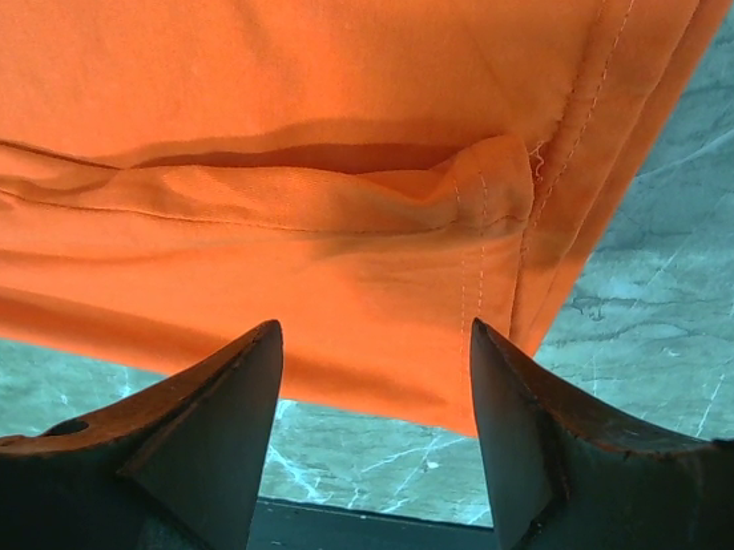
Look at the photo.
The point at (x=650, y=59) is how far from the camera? It's roughly 10.9 centimetres from the lens.
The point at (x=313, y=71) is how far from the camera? It's roughly 13.2 centimetres from the lens.
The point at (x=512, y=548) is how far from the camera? It's roughly 9.3 centimetres from the lens.
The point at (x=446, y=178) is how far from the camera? It's roughly 13.2 centimetres from the lens.
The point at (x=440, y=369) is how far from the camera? It's roughly 20.3 centimetres from the lens.
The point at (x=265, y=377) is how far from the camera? It's roughly 13.1 centimetres from the lens.
